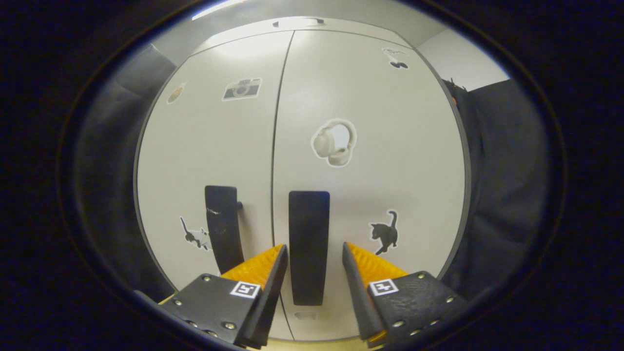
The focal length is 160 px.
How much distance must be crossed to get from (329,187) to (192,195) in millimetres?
160

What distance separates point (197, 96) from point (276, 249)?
0.806 ft

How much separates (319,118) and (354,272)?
159 mm

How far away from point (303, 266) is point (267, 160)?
0.391 ft

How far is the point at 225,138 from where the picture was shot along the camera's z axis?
14.5 centimetres

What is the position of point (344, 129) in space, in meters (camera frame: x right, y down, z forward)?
(0.032, -0.057, 0.150)

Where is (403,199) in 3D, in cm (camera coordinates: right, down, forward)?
(10.0, 2.5, 15.1)

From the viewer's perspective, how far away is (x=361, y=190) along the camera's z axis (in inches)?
5.89

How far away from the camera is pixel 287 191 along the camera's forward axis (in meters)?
0.147

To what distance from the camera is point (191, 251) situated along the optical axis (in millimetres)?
144

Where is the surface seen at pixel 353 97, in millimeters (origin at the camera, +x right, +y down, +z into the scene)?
(46, -106, 151)

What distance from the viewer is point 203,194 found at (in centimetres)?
14.4

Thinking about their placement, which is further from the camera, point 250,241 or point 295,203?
point 250,241

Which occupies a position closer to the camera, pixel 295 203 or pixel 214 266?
pixel 295 203

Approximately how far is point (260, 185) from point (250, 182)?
0.011m

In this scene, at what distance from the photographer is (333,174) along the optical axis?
0.489 ft

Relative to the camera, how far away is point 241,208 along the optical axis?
145 mm

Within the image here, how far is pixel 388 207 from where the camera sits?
15.0 centimetres

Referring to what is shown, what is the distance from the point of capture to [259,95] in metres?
0.146

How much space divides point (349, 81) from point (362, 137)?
0.086m
